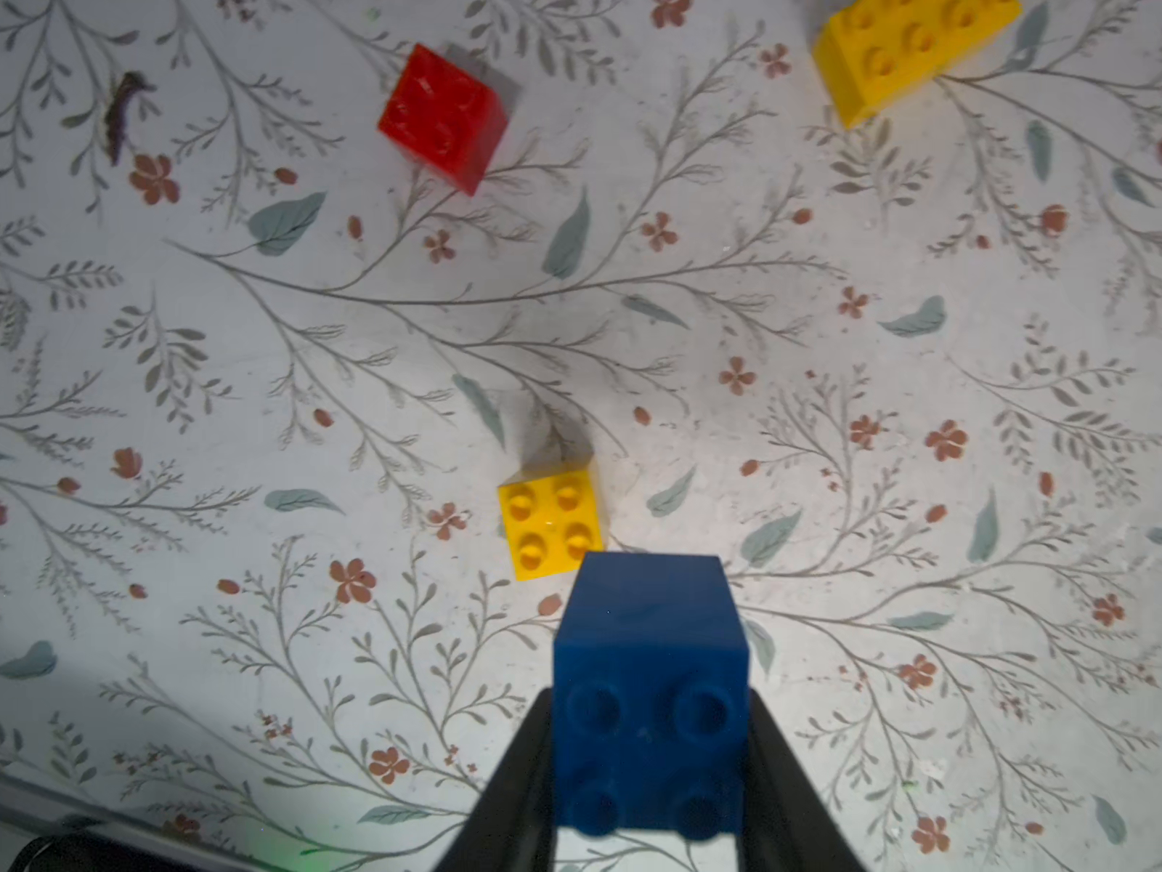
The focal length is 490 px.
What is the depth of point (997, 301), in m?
0.202
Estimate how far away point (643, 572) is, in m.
0.109
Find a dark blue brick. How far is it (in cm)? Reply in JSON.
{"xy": [648, 626], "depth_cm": 8.5}
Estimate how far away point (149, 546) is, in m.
0.200
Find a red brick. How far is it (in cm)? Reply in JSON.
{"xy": [444, 116], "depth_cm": 17.0}
